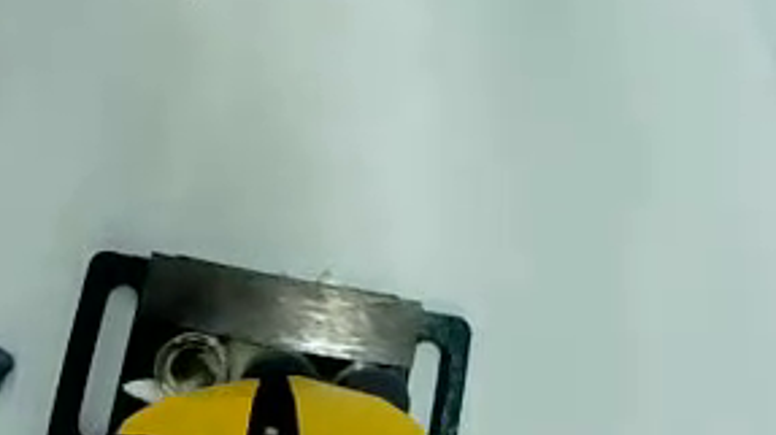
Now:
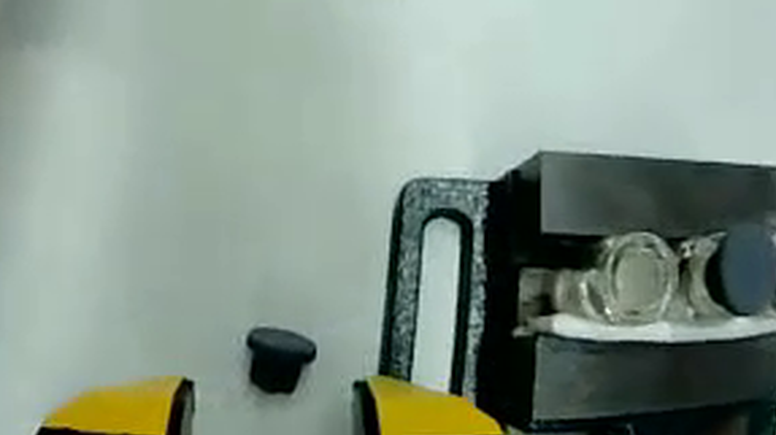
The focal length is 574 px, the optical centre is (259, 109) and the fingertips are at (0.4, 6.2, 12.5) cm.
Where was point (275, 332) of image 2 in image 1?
out of view
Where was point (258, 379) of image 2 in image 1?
out of view
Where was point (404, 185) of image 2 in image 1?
[96, 254]
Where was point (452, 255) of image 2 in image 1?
[129, 315]
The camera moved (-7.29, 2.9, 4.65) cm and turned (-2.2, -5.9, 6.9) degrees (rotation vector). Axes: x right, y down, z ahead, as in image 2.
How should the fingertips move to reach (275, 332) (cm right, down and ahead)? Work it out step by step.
Match in image 1: out of view, so can't triangulate
Depth by eye ≈ 14.8 cm
Right of the camera ≈ 0.4 cm
Down from the camera ≈ 6.1 cm
Offset = (right, down, depth) - fingertips = (0.4, 6.1, 14.8) - (0.4, 6.2, 12.5) = (0.0, -0.1, 2.3) cm
Between the fingers? no
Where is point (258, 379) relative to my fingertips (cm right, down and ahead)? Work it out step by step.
Match in image 1: out of view, so can't triangulate
Depth by eye ≈ 13.8 cm
Right of the camera ≈ 0.0 cm
Down from the camera ≈ 7.1 cm
Offset = (right, down, depth) - fingertips = (0.0, 7.1, 13.8) - (0.4, 6.2, 12.5) = (-0.4, 0.9, 1.3) cm
Between the fingers? maybe
